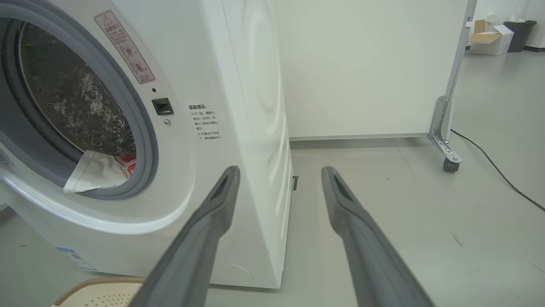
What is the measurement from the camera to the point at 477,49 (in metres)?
2.333

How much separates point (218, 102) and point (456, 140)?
117.7 cm

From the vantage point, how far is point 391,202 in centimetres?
71.5

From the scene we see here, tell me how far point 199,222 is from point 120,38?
10.55 inches

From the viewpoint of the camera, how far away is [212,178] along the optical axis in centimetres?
31.1

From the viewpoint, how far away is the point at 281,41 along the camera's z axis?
0.786m

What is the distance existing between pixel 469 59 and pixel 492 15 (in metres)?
0.906

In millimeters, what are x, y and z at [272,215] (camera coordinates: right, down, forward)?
(7, 100, 445)

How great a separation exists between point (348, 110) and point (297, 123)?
22.7 centimetres

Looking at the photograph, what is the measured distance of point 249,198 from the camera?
32.6cm

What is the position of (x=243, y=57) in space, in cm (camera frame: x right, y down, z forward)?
(-3.6, -15.7, 29.4)

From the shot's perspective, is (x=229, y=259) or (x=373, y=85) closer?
(x=229, y=259)

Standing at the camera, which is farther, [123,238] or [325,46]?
[325,46]

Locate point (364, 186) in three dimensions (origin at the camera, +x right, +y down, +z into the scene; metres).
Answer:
(0.366, 0.068, 0.794)

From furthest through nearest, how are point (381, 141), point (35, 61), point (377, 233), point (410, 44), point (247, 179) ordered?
point (381, 141), point (410, 44), point (35, 61), point (247, 179), point (377, 233)

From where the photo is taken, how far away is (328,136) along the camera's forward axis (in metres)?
0.979

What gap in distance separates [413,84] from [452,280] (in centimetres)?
69.3

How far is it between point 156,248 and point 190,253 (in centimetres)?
47.0

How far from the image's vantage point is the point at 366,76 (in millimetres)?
811

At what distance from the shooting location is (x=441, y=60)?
742mm

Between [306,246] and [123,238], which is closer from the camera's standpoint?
[123,238]

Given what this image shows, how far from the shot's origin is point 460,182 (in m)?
0.739

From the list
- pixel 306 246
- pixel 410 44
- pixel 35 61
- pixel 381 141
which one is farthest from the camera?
pixel 381 141
